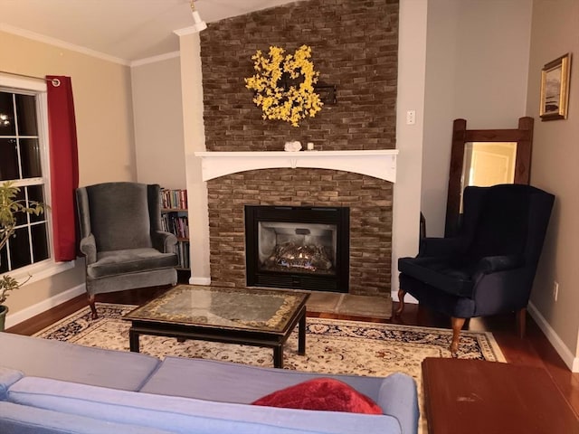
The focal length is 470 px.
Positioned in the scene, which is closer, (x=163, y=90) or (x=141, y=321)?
(x=141, y=321)

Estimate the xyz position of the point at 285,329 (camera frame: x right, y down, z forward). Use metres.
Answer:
(-0.02, 0.59, 2.50)

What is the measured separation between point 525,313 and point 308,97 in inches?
93.0

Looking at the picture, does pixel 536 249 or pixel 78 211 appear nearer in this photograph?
pixel 536 249

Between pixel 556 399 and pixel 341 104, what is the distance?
284 centimetres

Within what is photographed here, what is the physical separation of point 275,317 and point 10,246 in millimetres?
2480

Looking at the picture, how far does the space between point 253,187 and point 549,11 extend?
2.78m

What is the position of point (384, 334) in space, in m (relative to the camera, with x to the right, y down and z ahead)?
(0.68, 0.84, 3.41)

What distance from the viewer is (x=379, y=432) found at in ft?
3.37

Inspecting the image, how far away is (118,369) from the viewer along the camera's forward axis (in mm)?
2023

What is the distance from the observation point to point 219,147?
4383mm

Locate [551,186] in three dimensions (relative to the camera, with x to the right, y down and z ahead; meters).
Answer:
(1.91, -0.22, 3.45)

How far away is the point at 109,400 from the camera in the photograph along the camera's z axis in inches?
45.7

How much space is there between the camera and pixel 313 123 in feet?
13.5

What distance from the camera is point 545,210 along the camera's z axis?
10.4 ft

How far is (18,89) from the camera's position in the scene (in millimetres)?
3682

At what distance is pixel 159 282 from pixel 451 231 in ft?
8.95

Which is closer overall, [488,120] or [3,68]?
[3,68]

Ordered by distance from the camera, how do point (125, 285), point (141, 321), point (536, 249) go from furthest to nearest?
point (125, 285) > point (536, 249) > point (141, 321)

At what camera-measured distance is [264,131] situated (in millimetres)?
4238

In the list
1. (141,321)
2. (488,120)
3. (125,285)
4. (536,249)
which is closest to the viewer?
(141,321)

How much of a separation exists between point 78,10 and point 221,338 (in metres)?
2.60

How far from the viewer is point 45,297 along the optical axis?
13.0 feet
